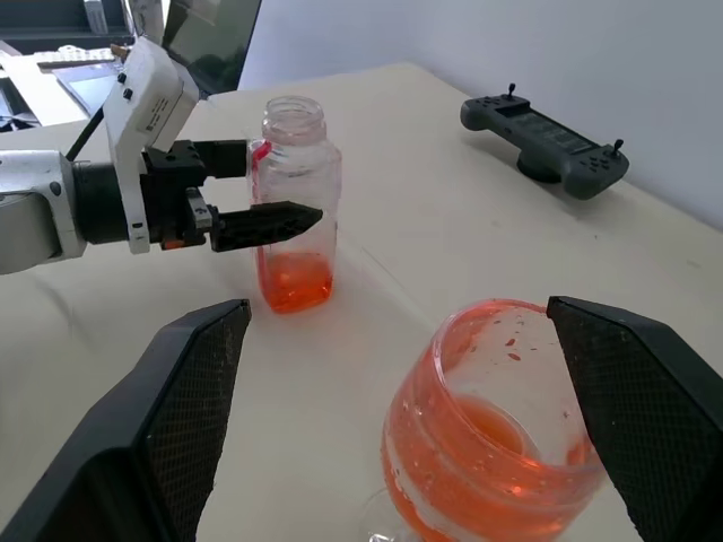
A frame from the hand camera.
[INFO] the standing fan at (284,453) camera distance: no standing fan visible
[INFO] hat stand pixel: not in frame
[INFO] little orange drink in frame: yes
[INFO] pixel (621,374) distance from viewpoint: 3.0in
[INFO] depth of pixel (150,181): 10.1in
